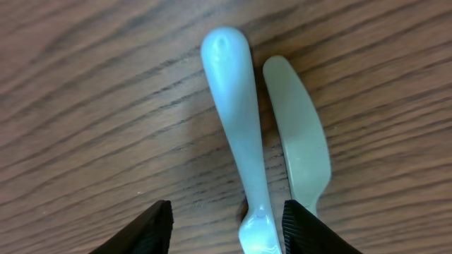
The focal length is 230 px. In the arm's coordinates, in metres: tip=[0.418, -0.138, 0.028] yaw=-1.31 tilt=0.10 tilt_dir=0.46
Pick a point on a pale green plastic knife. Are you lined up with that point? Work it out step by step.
Pale green plastic knife: pixel (304, 140)
Spot straight below the gripper: (225, 170)
Gap right in the image ~ 0.040 m
Gap up in the image ~ 0.020 m
Image right, in the arm's axes = (cos(yaw), sin(yaw)) = (cos(-1.31), sin(-1.31)) = (0.258, -0.966)
Image up, in the arm's axes = (-sin(yaw), cos(yaw)) = (0.966, 0.258)
Move = gap right * image right + gap up * image up = 0.040 * (0.258, -0.966) + 0.020 * (0.966, 0.258) = (0.030, -0.033) m
Target = tip + move = (0.418, -0.138) + (0.030, -0.033) = (0.448, -0.171) m
Distance to move = sqrt(0.030**2 + (-0.033)**2) = 0.045 m
Lined up (within 0.02 m)? 0.045 >= 0.02, so no
